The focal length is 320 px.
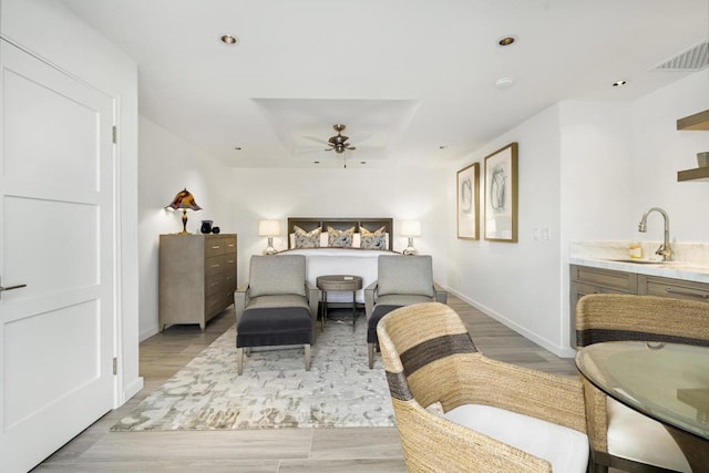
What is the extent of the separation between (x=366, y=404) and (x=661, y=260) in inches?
109

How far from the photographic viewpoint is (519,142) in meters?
3.75

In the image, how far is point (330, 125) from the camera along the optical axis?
448cm

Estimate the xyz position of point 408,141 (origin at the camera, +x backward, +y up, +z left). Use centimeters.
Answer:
(-445, 134, -75)

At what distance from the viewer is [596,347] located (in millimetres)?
1177

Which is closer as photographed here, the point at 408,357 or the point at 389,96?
the point at 408,357

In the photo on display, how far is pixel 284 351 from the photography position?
3.15m

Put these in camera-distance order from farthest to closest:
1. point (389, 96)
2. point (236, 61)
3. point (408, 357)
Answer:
point (389, 96)
point (236, 61)
point (408, 357)

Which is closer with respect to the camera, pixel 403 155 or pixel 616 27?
pixel 616 27

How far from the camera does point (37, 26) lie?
5.28 feet

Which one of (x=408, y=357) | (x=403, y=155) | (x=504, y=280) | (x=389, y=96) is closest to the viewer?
(x=408, y=357)

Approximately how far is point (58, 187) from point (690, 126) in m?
3.98

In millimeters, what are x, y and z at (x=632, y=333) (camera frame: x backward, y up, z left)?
(-1351, -415, -1182)

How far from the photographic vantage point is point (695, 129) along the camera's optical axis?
7.60ft

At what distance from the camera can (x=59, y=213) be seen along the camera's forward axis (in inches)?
68.1

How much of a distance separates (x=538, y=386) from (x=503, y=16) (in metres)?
1.94

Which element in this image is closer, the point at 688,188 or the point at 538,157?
the point at 688,188

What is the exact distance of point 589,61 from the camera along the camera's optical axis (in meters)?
2.31

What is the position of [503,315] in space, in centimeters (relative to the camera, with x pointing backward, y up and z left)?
(-409, -101, -192)

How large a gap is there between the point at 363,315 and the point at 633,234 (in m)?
3.17

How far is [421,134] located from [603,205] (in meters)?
2.12

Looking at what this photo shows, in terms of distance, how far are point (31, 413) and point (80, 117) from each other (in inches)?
63.1

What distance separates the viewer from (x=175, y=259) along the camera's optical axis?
372 centimetres
